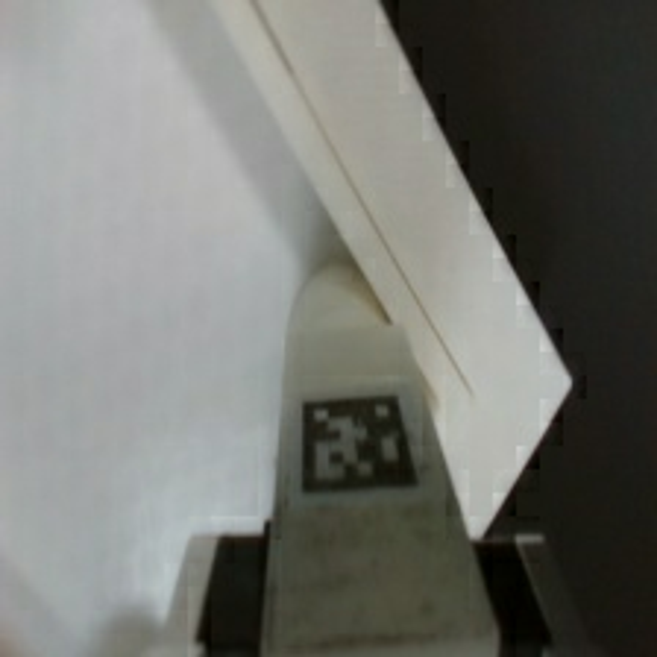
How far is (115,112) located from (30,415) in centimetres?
6.3

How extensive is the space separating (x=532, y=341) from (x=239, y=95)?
9.3cm

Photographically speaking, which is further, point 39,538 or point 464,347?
point 39,538

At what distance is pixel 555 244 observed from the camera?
0.151 metres

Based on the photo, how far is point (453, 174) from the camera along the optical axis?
11.9cm

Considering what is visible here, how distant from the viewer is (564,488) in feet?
0.549

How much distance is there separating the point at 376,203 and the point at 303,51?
2.8 centimetres

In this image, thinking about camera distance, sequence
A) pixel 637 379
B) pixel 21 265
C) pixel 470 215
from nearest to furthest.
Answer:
pixel 470 215
pixel 21 265
pixel 637 379

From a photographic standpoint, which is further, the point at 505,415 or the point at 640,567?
the point at 640,567

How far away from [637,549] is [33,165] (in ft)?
0.719

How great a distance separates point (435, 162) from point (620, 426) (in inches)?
3.89

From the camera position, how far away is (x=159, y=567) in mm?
163

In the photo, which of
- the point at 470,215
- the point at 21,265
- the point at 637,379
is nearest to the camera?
the point at 470,215

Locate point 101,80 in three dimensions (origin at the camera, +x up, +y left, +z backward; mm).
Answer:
(39, 67, -134)

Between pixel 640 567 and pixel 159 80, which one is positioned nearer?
pixel 159 80

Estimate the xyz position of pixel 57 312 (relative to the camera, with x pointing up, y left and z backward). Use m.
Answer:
(0.002, 0.086, -0.145)

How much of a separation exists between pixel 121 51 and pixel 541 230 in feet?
0.431

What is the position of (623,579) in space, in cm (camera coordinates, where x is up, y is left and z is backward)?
(-5.5, -11.0, -17.6)

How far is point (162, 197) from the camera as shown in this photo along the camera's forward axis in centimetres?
14.1

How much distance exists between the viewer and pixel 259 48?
11.1 cm

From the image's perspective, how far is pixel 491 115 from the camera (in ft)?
0.470

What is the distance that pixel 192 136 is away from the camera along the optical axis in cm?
13.8

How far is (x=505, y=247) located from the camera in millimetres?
151
